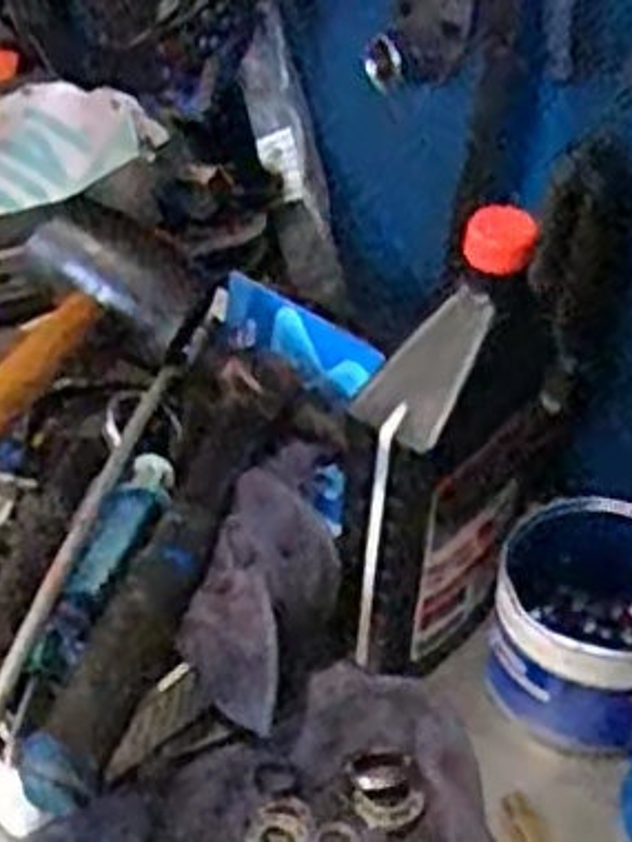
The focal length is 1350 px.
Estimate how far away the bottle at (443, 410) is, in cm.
68.4
